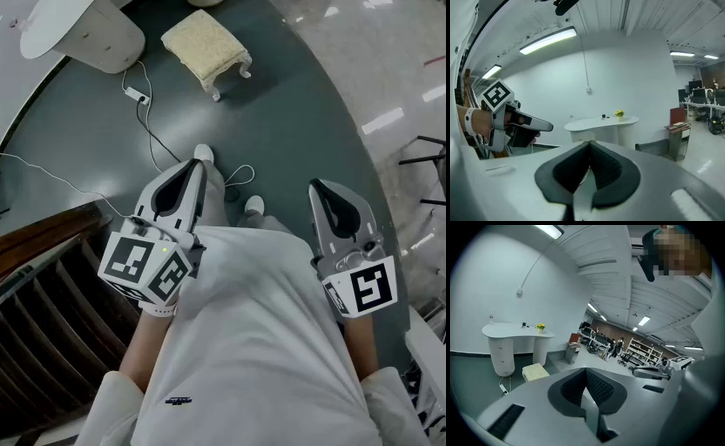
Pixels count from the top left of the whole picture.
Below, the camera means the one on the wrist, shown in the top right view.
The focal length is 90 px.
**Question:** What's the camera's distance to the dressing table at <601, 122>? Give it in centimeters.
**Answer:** 134.0

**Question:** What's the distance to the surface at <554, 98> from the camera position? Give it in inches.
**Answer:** 71.5

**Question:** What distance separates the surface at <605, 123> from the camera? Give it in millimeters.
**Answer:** 1276

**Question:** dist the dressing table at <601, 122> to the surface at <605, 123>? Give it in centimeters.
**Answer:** 8.7

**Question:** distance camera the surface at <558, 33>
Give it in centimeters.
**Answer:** 97.7

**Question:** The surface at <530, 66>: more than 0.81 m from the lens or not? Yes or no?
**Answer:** Yes

